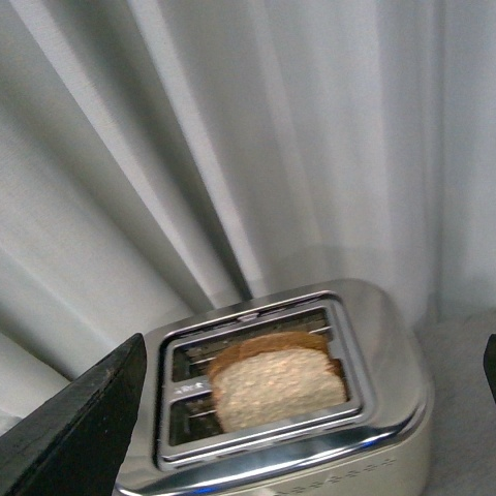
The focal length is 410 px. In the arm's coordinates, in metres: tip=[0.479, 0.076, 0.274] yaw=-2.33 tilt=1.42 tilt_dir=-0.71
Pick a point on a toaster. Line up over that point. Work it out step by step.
Toaster: at (363, 444)
Going straight down, the gripper lands: below the image
Offset right in the image ≈ -0.006 m
Offset up in the image ≈ 0.066 m
Image right, in the arm's axes = (cos(yaw), sin(yaw)) = (cos(-2.33), sin(-2.33)) = (-0.688, -0.725)
Image up, in the arm's axes = (-sin(yaw), cos(yaw)) = (0.725, -0.688)
Move = offset right · image right + offset up · image up = -0.006 · (-0.688, -0.725) + 0.066 · (0.725, -0.688) = (0.052, -0.041) m
Goal = tip + move = (0.479, 0.076) + (0.052, -0.041) = (0.531, 0.035) m
Length of the move = √(0.052² + (-0.041)²) = 0.066 m
Lined up before moving (within 0.02 m)? 0.066 ≥ 0.02, so no
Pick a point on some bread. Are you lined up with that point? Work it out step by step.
Bread: at (271, 377)
Going straight down, the gripper lands: below the image
Offset right in the image ≈ -0.061 m
Offset up in the image ≈ 0.111 m
Image right, in the arm's axes = (cos(yaw), sin(yaw)) = (cos(-2.33), sin(-2.33)) = (-0.688, -0.725)
Image up, in the arm's axes = (-sin(yaw), cos(yaw)) = (0.725, -0.688)
Move = offset right · image right + offset up · image up = -0.061 · (-0.688, -0.725) + 0.111 · (0.725, -0.688) = (0.122, -0.032) m
Goal = tip + move = (0.479, 0.076) + (0.122, -0.032) = (0.601, 0.044) m
Length of the move = √(0.122² + (-0.032)²) = 0.126 m
Lined up (within 0.02 m)? 0.126 ≥ 0.02, so no
